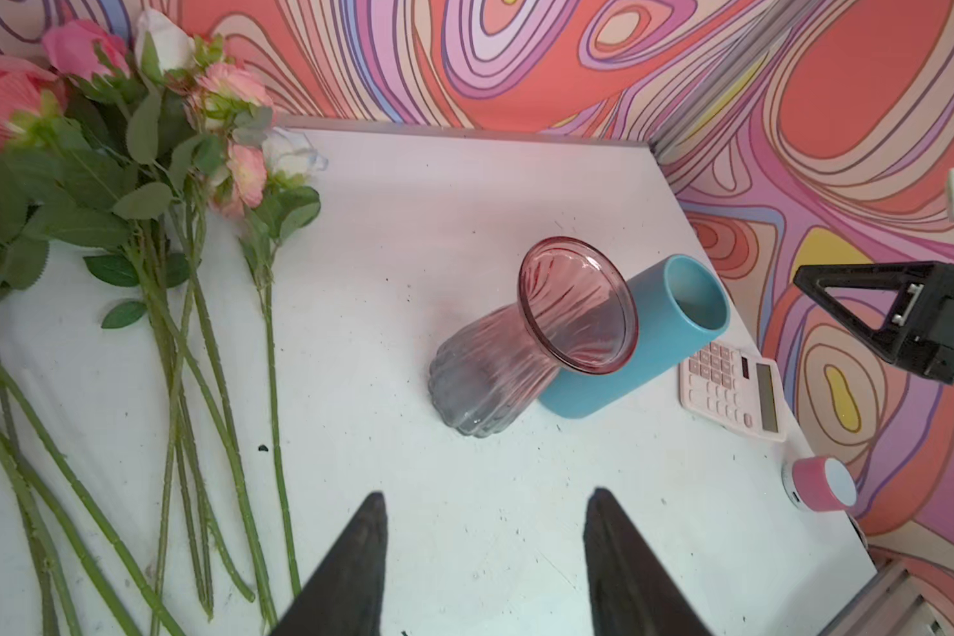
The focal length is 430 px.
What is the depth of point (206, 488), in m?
0.345
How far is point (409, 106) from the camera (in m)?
0.630
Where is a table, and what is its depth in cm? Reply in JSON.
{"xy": [463, 193], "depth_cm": 60.5}
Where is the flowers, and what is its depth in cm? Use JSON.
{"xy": [144, 201], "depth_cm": 34.4}
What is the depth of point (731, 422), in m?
0.579
